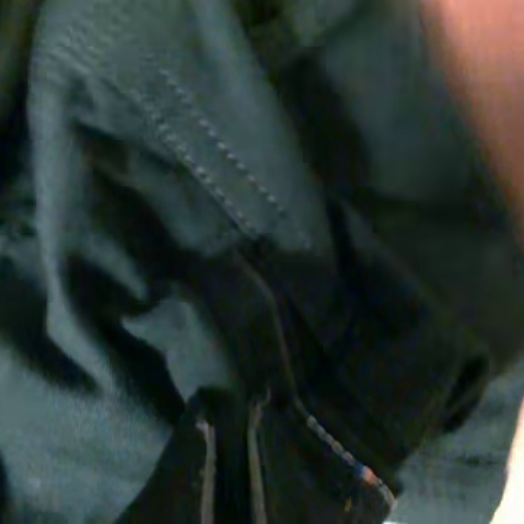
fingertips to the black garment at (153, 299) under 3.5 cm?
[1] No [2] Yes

1

